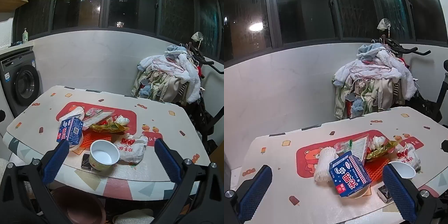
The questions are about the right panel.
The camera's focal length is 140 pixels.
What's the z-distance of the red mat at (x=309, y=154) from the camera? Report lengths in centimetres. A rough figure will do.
51 centimetres

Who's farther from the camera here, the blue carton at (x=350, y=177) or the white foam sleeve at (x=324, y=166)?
The white foam sleeve

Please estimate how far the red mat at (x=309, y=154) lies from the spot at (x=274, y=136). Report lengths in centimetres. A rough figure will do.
26 centimetres

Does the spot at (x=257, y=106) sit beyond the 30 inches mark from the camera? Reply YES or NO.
YES

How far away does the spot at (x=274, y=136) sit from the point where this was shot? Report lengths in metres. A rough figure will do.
0.65 metres

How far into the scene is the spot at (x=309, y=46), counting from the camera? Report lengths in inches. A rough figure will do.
47 inches

